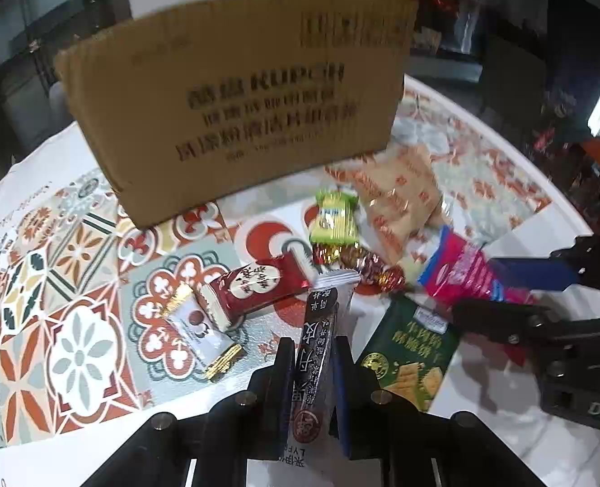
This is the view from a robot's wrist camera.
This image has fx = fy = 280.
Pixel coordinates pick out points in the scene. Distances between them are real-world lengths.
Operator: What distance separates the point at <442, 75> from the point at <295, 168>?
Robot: Looks like 274.8cm.
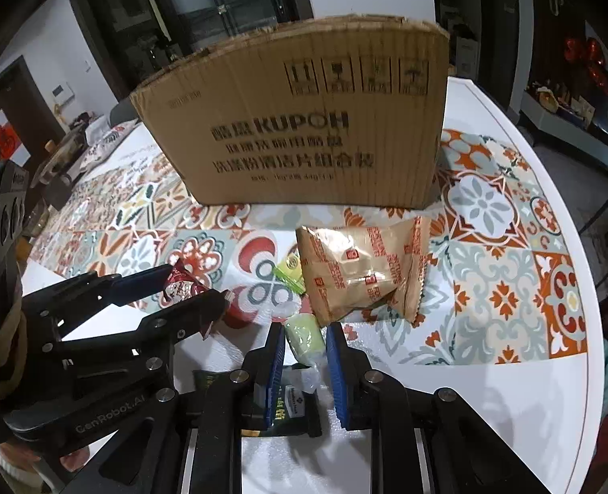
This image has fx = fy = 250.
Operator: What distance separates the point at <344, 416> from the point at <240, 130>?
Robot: Looks like 18.0cm.
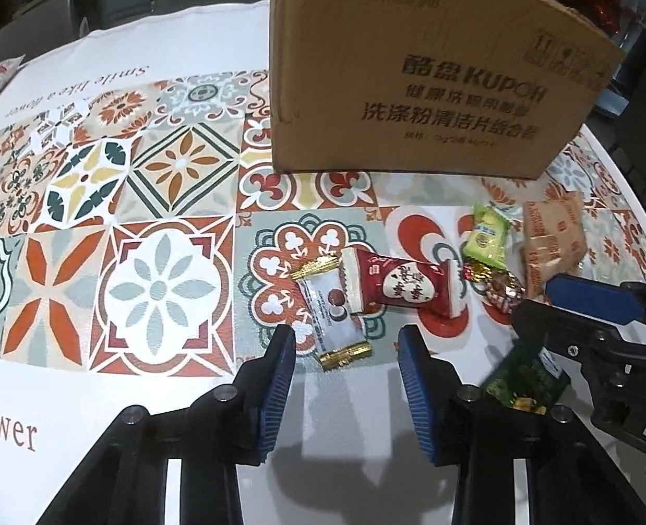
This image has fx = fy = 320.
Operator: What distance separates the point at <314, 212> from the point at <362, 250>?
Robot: Looks like 4.5cm.
